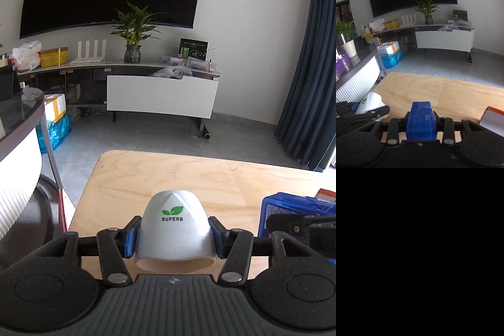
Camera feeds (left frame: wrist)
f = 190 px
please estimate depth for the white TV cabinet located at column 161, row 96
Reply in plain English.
The distance from the camera to the white TV cabinet located at column 161, row 96 is 38.9in.
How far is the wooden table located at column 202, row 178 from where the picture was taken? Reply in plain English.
From the look of it, the wooden table located at column 202, row 178 is 11.8in from the camera.
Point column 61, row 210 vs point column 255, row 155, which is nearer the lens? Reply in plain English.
In the comparison between point column 61, row 210 and point column 255, row 155, the closer to the camera is point column 61, row 210.
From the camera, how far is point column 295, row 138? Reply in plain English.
The distance between the camera and point column 295, row 138 comes out to 45.5in.
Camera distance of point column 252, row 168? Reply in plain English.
The camera is separated from point column 252, row 168 by 13.4in.
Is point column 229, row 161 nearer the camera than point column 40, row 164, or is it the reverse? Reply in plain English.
Of point column 229, row 161 and point column 40, row 164, the camera is closer to point column 229, row 161.
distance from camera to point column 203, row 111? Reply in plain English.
The camera is separated from point column 203, row 111 by 41.5in.
